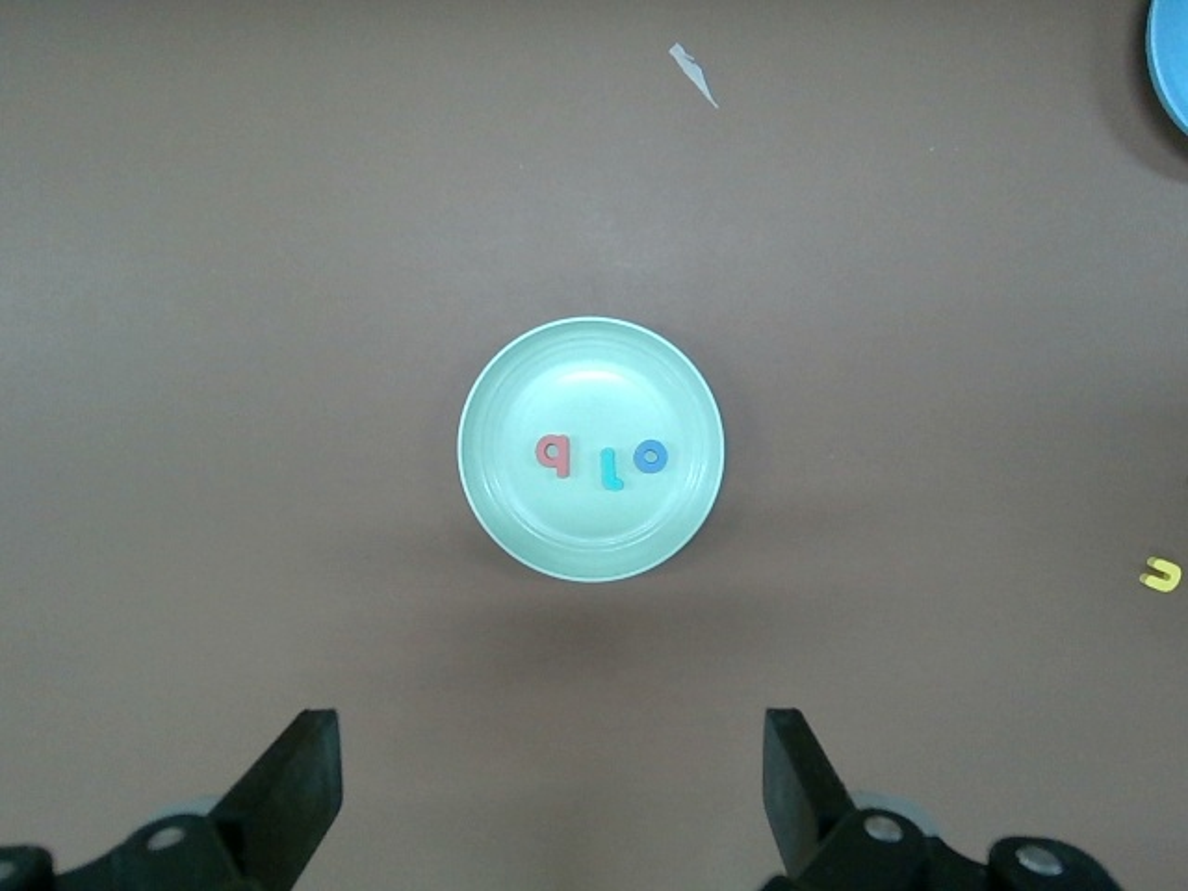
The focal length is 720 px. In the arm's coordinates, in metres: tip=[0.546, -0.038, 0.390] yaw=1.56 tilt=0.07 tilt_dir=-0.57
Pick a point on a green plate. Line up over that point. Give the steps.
Green plate: pixel (591, 444)
Spot straight below the gripper: (604, 461)
Offset right in the image ≈ -0.010 m
Offset up in the image ≈ 0.012 m
Image right, in the arm's axes = (cos(yaw), sin(yaw)) = (cos(1.56), sin(1.56)) = (0.011, 1.000)
Image up, in the arm's axes = (-sin(yaw), cos(yaw)) = (-1.000, 0.011)
Move = offset right × image right + offset up × image up = -0.010 × (0.011, 1.000) + 0.012 × (-1.000, 0.011) = (-0.012, -0.010) m
Goal = tip + move = (0.546, -0.038) + (-0.012, -0.010) = (0.534, -0.048) m
Distance to move = √((-0.012)² + (-0.010)²) = 0.016 m
Lined up before moving (within 0.02 m)? 0.016 < 0.02, so yes
